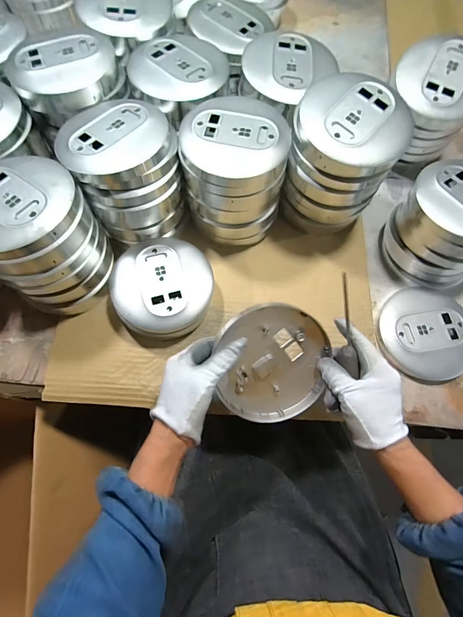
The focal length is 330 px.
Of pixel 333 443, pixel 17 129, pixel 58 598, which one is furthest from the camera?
pixel 333 443

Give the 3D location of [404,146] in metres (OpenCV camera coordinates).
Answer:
(0.202, -0.190, 0.383)

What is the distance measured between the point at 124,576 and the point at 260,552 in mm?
150

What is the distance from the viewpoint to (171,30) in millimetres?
492

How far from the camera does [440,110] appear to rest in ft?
1.487

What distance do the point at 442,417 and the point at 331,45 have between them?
2.581 feet

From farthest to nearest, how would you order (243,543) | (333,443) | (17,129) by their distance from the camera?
(333,443), (17,129), (243,543)

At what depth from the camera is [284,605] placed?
0.275 metres

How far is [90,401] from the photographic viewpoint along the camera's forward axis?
433 millimetres

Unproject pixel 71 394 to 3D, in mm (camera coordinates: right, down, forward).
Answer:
(-211, 114, 432)

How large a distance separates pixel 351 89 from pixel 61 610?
58.4 cm

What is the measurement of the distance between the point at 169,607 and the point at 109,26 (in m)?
0.715

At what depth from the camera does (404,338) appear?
0.455m

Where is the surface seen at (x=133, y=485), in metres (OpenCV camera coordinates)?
(-0.087, 0.157, 0.291)

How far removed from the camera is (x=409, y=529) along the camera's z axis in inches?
12.72

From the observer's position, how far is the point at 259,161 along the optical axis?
398 mm

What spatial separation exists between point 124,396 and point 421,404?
40.1 centimetres

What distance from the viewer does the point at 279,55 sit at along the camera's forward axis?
449 mm

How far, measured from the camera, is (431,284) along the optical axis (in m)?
0.492

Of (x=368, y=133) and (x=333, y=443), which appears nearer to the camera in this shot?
(x=368, y=133)

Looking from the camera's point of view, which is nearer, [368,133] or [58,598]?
[58,598]

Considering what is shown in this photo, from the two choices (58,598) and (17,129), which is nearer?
(58,598)

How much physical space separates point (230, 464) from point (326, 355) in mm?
206
